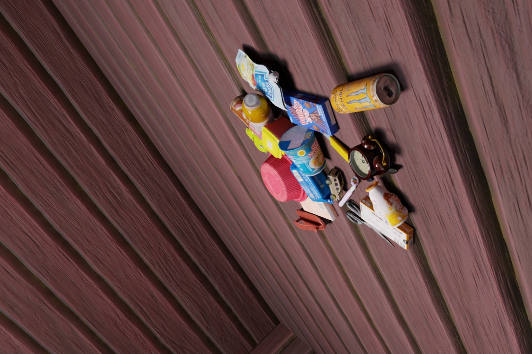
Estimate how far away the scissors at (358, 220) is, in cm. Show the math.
Edge pixels: (351, 199), (392, 246)
True size parallel to the image plane ~ 17.2 cm
Size in pixels = sqrt((392 - 351)**2 + (246 - 199)**2) = 62 px
Focal length ~ 450 px
Depth = focal length * true size / size in pixels = 450 * 17.2 / 62 = 124.8 cm
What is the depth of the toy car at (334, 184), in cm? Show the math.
Edge pixels: (331, 169), (340, 199)
True size parallel to the image plane ~ 8.2 cm
Size in pixels = sqrt((340 - 331)**2 + (199 - 169)**2) = 31 px
Depth = focal length * true size / size in pixels = 450 * 8.2 / 31 = 119.0 cm
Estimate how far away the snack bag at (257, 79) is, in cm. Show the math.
Edge pixels: (238, 49), (286, 110)
True size parallel to the image plane ~ 18.8 cm
Size in pixels = sqrt((286 - 238)**2 + (110 - 49)**2) = 78 px
Depth = focal length * true size / size in pixels = 450 * 18.8 / 78 = 108.5 cm
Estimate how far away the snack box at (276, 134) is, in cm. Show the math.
Edge pixels: (284, 116), (270, 154)
True size parallel to the image plane ~ 10.6 cm
Size in pixels = sqrt((284 - 270)**2 + (154 - 116)**2) = 40 px
Depth = focal length * true size / size in pixels = 450 * 10.6 / 40 = 119.2 cm
